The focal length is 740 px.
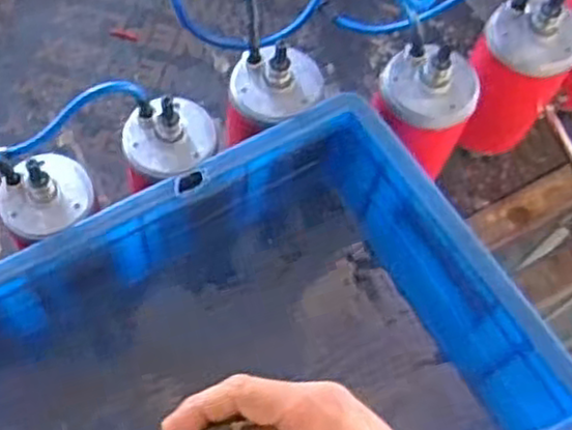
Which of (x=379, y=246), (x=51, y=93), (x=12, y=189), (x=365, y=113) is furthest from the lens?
(x=51, y=93)

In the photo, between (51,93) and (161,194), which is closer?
(161,194)

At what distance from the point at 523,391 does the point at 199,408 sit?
27.2cm

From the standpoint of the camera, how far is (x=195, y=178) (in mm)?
563

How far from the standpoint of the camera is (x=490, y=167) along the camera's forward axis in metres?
0.76

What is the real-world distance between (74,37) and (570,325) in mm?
1175

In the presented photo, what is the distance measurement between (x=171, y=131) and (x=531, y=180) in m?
0.37

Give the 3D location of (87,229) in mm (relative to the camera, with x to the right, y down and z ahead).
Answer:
(-148, 11, 540)

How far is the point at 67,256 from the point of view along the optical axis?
542 mm

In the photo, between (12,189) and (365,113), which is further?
(365,113)

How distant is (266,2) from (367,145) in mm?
293

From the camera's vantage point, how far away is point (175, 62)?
30.57 inches

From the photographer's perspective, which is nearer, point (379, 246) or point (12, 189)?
point (12, 189)

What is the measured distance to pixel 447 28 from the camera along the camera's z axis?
0.82m

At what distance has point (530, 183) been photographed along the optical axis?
0.75 metres

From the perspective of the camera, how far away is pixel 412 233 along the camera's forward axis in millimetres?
603

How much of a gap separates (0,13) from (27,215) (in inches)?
13.56

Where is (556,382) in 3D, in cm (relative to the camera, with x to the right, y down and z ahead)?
(17.5, 11.2, 52.4)

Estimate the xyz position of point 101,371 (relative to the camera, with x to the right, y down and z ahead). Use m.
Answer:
(-0.175, 0.148, 0.681)

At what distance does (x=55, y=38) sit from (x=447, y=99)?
1.354ft

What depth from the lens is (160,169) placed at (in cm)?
56.3

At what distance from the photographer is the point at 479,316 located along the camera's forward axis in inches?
22.40

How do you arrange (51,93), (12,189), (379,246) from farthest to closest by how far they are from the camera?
(51,93)
(379,246)
(12,189)
